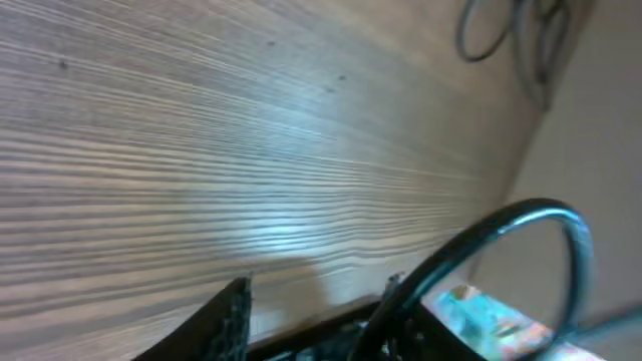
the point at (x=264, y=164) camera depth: 0.279 meters
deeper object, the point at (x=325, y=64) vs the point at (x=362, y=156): the point at (x=362, y=156)
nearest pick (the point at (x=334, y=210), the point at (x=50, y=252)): the point at (x=50, y=252)
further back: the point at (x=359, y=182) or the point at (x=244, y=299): the point at (x=359, y=182)
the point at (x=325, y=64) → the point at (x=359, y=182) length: 0.144 meters
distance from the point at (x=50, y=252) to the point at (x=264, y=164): 0.154 meters
